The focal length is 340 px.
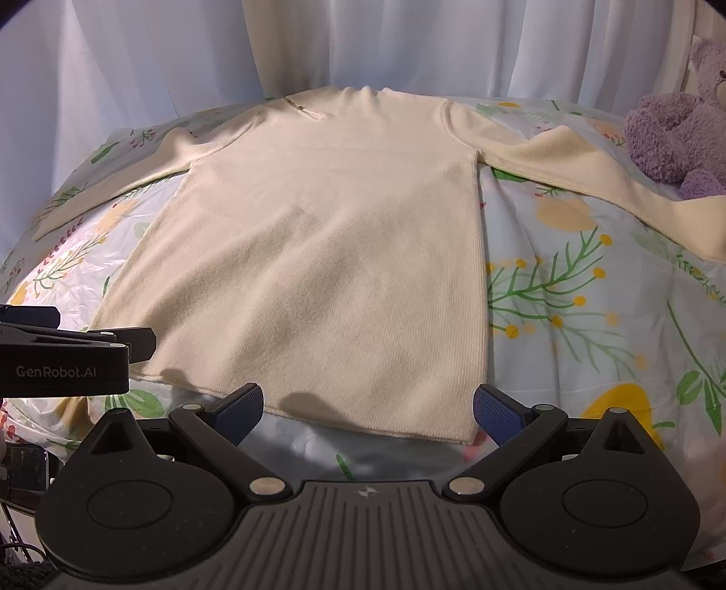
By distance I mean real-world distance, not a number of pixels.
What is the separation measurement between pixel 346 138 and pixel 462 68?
330mm

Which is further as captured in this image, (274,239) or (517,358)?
(274,239)

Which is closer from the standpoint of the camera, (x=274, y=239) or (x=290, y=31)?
(x=274, y=239)

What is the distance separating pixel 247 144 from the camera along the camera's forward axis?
1.445 ft

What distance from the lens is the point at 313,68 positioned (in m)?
0.54

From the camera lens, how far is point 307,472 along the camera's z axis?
0.19 meters

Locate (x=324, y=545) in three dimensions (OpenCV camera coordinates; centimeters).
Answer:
(-0.7, 3.7, 4.3)

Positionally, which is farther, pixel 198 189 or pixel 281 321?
pixel 198 189

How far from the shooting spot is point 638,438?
0.06 m

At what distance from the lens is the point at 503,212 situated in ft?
1.02

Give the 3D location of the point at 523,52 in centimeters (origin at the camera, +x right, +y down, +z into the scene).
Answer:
(29.4, -48.1, 45.3)

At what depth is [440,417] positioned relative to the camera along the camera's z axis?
202 mm

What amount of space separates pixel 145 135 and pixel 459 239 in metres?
0.70

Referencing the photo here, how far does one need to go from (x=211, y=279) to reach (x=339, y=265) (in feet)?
0.38

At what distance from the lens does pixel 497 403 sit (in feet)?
0.36

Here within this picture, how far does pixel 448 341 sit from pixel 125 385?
0.20 metres

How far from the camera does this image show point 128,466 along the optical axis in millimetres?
52
